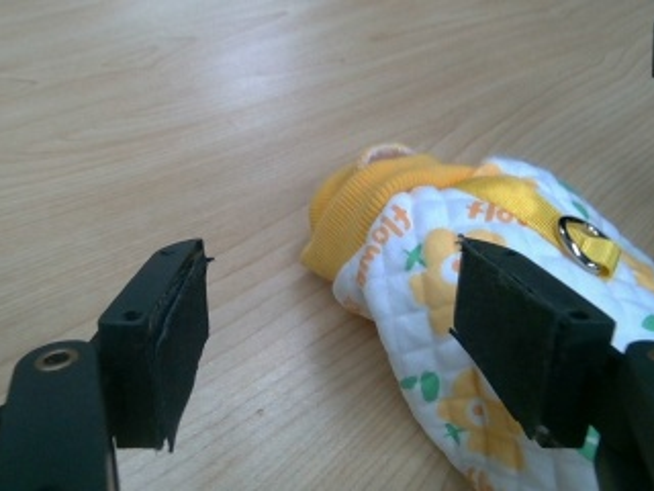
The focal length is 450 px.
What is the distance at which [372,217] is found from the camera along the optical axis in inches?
5.94

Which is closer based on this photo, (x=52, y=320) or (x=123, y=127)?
(x=52, y=320)

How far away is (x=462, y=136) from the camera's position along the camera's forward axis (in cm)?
26.4

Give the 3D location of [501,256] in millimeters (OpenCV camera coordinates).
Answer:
(34, 2, 91)

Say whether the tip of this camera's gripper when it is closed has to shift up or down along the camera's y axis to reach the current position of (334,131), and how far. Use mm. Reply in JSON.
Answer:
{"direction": "up", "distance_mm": 71}

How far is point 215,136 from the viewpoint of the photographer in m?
0.231

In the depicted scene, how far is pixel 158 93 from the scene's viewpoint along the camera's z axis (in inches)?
9.53

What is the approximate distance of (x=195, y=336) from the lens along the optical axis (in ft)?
0.297

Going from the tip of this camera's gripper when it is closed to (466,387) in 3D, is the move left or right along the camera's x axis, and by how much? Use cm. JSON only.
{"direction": "right", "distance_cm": 3.9}

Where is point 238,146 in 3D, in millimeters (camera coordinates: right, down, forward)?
(-47, -52, 230)

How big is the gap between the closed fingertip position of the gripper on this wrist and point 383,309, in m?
0.034

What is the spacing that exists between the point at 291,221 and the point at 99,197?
0.296 ft

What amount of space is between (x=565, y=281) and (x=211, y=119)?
19.2cm

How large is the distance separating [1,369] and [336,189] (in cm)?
14.1

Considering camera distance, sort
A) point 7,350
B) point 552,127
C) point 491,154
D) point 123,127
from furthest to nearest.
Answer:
1. point 552,127
2. point 491,154
3. point 123,127
4. point 7,350

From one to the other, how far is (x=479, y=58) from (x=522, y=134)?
0.074m

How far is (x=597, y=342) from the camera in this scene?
69mm

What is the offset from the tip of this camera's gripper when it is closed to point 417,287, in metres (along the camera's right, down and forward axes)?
(0.028, 0.005, 0.021)

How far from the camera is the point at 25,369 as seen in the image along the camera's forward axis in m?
0.061

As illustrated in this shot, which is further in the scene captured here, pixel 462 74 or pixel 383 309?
pixel 462 74

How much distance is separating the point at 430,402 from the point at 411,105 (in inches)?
7.38

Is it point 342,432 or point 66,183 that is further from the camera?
point 66,183

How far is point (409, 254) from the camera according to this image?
0.137 metres

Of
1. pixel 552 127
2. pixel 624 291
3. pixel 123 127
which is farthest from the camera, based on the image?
pixel 552 127

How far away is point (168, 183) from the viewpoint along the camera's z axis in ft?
0.685

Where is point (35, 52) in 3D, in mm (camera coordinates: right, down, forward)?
(-171, -114, 244)

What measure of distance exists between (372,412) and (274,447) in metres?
0.039
